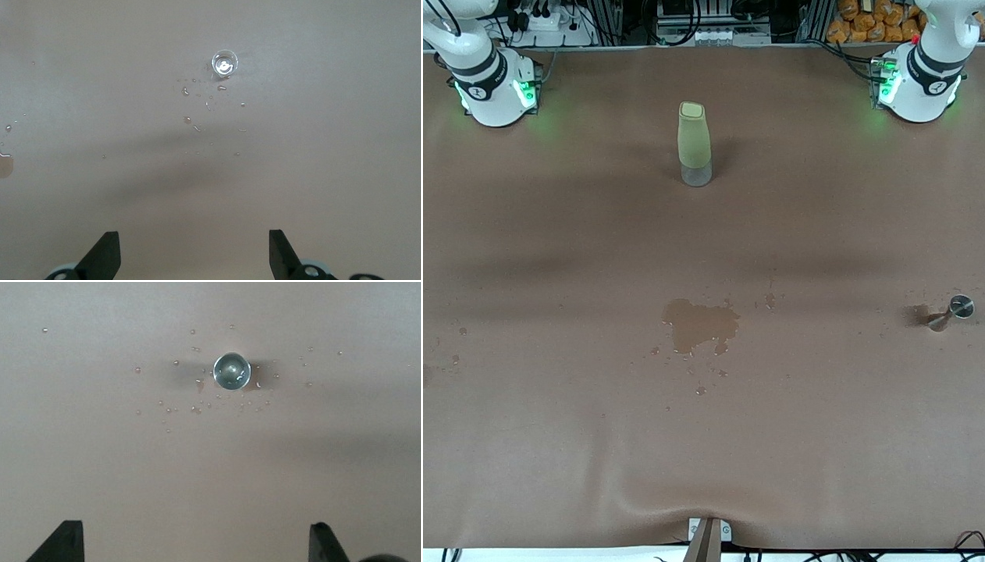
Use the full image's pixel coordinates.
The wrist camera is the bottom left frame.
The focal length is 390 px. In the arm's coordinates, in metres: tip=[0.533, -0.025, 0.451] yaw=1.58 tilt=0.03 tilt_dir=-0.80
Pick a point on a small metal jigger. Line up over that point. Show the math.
Small metal jigger: at (231, 370)
Spot straight below the gripper: (221, 405)
Offset right in the image ≈ 0.016 m
Offset up in the image ≈ 0.058 m
Image right, in the arm's axes = (cos(yaw), sin(yaw)) = (cos(1.58), sin(1.58)) = (-0.009, 1.000)
Image up, in the arm's axes = (-sin(yaw), cos(yaw)) = (-1.000, -0.009)
Move = offset right × image right + offset up × image up = 0.016 × (-0.009, 1.000) + 0.058 × (-1.000, -0.009) = (-0.058, 0.015) m
New position = tip + move = (0.533, -0.025) + (-0.058, 0.015) = (0.475, -0.010) m
Distance to move = √((-0.058)² + 0.015²) = 0.060 m
Lined up before the move (within 0.02 m)? 0.060 ≥ 0.02, so no
